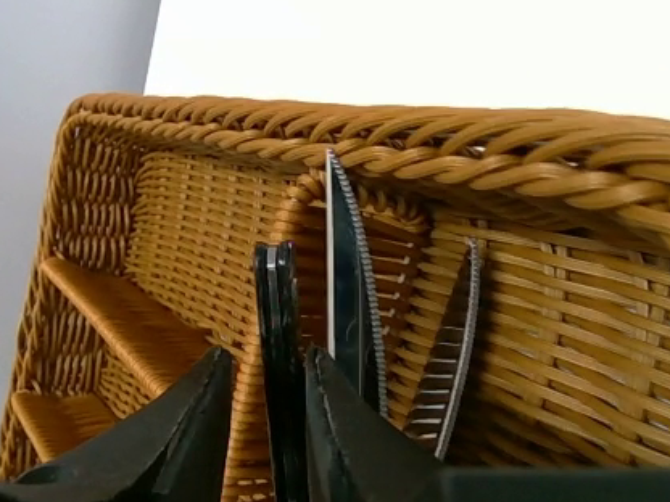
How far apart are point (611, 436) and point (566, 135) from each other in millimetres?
76

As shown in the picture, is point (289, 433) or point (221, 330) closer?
point (289, 433)

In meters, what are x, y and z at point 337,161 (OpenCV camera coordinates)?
(0.000, -0.021, 0.153)

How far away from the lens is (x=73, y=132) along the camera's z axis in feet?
1.188

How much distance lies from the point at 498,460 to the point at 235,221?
17.1 centimetres

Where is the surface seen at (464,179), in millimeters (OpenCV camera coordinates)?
(25, -14, 124)

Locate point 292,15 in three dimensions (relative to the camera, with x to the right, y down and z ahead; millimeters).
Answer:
(-20, -109, 299)

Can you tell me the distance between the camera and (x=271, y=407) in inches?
5.36

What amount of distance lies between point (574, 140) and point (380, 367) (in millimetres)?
69

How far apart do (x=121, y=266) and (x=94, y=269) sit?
0.057 feet

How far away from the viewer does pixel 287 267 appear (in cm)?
13.5

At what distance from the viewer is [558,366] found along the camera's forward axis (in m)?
0.159

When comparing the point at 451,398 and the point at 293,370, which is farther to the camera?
the point at 451,398

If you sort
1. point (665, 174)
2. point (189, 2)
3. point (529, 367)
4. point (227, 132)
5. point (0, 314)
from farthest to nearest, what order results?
point (0, 314) > point (189, 2) > point (227, 132) > point (529, 367) > point (665, 174)

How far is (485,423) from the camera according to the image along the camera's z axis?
171 millimetres

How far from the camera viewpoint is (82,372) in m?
0.398

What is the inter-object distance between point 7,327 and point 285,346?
0.402 m

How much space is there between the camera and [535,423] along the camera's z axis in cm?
16.0

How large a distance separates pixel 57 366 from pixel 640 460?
0.353m

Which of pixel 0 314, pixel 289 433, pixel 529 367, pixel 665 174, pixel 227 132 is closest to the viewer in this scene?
pixel 665 174

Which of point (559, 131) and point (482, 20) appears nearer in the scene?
point (559, 131)

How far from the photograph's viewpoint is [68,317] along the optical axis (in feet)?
1.278

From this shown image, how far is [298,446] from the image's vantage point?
13.5cm
